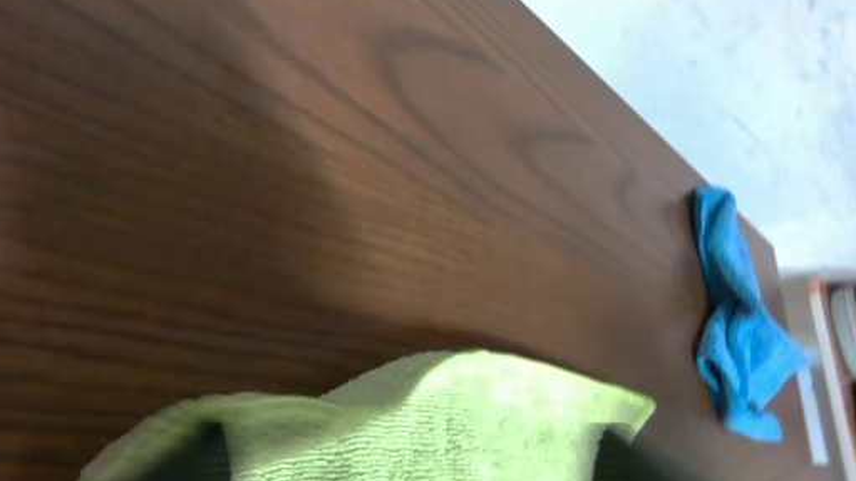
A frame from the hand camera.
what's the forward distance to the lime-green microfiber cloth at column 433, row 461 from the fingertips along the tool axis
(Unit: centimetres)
7.6 cm.
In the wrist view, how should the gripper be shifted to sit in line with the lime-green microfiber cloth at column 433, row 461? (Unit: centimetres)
Right: 1.1 cm / down: 8.5 cm.
